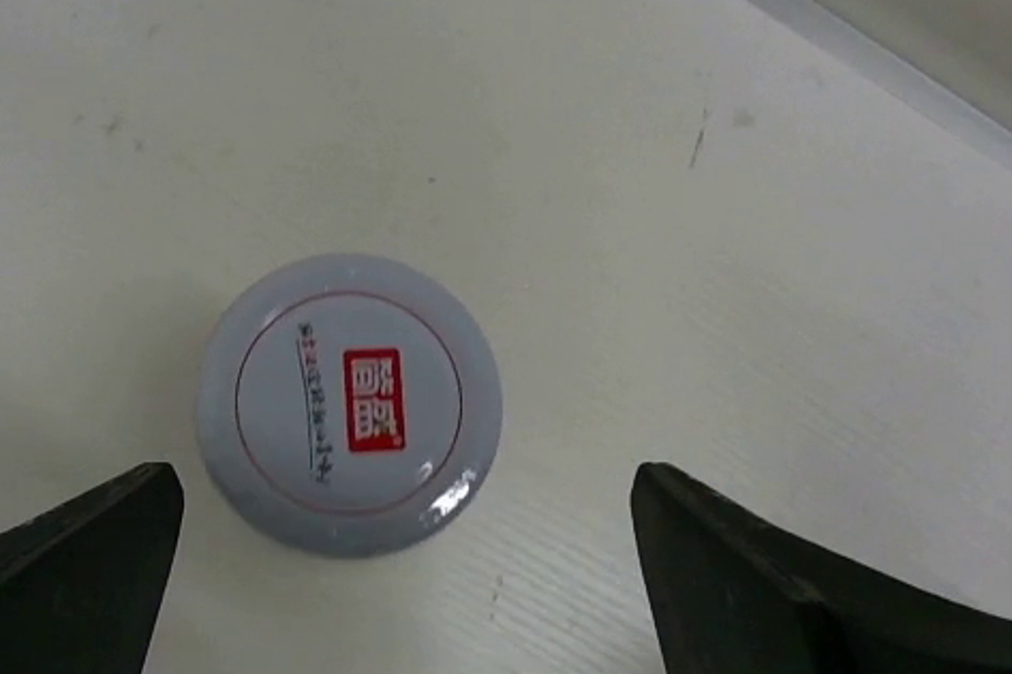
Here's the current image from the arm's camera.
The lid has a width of 6 centimeters.
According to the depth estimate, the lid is 16 centimeters from the camera.
